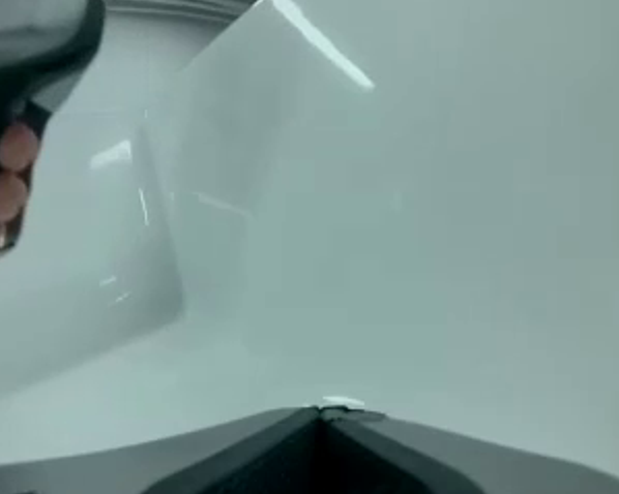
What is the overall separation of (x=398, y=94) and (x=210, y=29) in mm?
4164

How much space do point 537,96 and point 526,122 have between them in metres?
0.021

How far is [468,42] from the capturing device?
199 millimetres

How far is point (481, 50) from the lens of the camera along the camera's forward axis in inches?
7.66

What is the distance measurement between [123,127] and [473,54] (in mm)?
713

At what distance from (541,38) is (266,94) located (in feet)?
0.979

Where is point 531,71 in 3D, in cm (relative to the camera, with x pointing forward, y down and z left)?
(17.5, -12.5, -15.5)

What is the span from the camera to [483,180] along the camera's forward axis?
22.2 cm

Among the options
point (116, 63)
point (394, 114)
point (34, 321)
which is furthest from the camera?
point (116, 63)

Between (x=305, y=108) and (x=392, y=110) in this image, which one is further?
(x=305, y=108)

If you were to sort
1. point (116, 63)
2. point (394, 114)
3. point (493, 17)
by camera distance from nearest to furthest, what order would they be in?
point (493, 17), point (394, 114), point (116, 63)

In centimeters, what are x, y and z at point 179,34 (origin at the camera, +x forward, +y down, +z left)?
(303.2, -243.5, 149.4)

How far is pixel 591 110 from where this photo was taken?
0.506 ft

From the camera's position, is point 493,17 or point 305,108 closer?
point 493,17

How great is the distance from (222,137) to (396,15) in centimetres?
30.2

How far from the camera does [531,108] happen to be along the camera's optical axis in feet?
0.597

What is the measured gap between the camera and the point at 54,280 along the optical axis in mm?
495

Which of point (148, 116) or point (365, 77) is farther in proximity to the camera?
point (148, 116)

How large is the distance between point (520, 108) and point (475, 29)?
0.234 feet

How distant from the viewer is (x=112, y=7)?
7.987 ft

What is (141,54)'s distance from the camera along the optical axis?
9.121 feet

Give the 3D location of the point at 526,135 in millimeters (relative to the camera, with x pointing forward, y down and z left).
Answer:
(189, -81, -155)

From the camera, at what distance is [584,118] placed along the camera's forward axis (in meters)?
0.159
